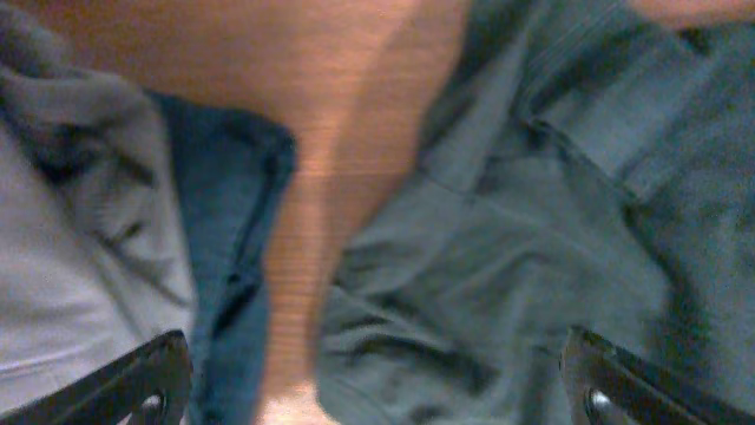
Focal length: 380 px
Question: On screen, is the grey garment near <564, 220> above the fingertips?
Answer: Yes.

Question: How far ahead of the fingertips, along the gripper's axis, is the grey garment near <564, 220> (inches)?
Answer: 4.1 in.

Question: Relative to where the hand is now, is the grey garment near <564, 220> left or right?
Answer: Right.

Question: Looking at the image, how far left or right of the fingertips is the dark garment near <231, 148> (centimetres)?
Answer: Left 7.2 cm.

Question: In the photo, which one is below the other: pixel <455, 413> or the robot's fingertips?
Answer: Pixel <455, 413>.

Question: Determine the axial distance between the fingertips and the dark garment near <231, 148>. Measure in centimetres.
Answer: 11.2 cm.

